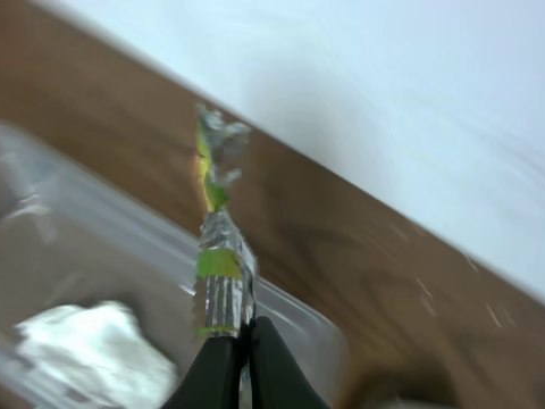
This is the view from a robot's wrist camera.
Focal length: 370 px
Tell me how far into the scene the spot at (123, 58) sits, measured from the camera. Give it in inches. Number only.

18

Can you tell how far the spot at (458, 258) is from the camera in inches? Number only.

17

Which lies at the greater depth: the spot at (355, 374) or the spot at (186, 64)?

spot at (186, 64)

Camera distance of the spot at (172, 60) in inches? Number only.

18

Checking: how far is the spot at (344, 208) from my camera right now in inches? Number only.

17

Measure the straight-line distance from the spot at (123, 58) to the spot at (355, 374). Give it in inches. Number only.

18

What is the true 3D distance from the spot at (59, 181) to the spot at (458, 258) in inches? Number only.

17

